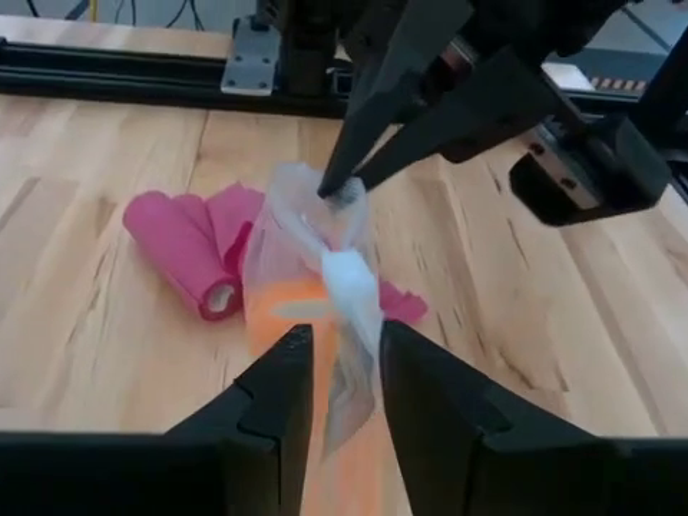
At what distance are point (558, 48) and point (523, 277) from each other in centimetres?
21.2

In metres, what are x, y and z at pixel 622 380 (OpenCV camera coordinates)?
(0.178, 0.079, 0.308)

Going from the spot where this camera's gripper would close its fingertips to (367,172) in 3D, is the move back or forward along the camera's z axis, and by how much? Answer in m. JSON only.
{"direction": "forward", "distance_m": 0.050}

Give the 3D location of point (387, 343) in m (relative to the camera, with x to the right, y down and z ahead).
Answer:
(0.009, 0.017, 0.096)

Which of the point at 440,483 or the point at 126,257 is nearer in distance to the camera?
the point at 440,483

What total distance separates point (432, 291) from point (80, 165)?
0.309 m

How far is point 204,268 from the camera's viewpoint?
0.906ft

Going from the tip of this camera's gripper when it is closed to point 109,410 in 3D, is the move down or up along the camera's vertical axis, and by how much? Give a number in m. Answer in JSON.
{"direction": "down", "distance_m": 0.065}

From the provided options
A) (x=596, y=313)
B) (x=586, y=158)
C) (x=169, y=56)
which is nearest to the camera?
(x=586, y=158)

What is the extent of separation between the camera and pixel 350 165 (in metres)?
0.158

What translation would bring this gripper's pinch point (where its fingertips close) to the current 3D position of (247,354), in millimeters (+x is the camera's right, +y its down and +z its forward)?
(-62, 40, 172)

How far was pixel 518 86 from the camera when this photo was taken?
163 mm

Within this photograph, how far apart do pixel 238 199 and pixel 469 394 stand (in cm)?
27.5

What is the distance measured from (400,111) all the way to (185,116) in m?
0.351

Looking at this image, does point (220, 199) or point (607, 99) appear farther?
point (607, 99)

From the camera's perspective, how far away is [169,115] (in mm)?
449

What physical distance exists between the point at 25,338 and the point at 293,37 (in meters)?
0.333

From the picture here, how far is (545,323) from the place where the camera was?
33.2cm

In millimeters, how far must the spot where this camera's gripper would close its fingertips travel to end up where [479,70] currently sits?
109

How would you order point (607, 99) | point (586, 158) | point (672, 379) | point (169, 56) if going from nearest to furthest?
point (586, 158) → point (672, 379) → point (169, 56) → point (607, 99)

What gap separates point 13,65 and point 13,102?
0.063m

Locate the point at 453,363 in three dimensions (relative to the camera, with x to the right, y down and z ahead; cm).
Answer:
(1.9, 1.8, 8.2)

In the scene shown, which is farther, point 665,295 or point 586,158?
point 665,295

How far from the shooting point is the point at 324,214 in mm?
157

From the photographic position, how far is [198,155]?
0.411 metres

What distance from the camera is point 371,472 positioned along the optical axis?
0.807ft

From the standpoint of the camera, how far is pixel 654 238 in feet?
1.349
